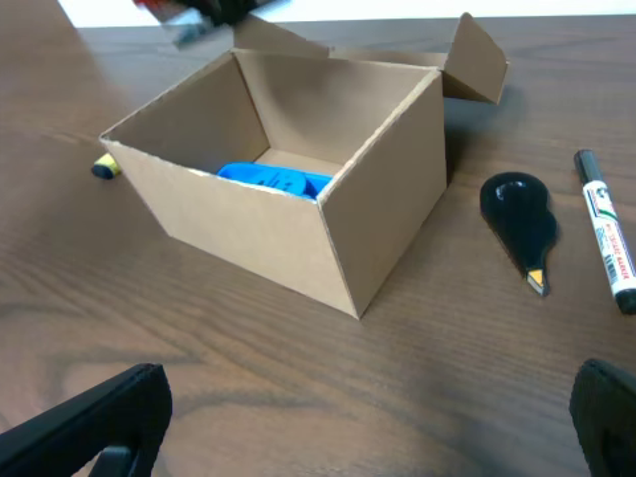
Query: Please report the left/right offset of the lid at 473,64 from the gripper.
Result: right by 7.3 cm
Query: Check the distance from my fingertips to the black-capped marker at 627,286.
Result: 20.2 cm
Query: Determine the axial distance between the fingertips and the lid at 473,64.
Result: 24.9 cm
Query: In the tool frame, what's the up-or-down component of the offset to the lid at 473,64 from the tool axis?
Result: up by 5.7 cm
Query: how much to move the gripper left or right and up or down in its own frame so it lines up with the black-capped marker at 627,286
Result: right by 14.3 cm, down by 5.2 cm
